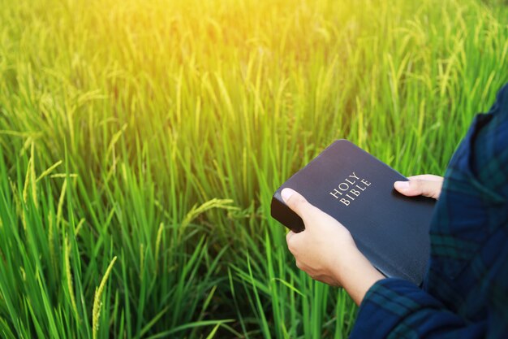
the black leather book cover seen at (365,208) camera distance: 90.9 cm
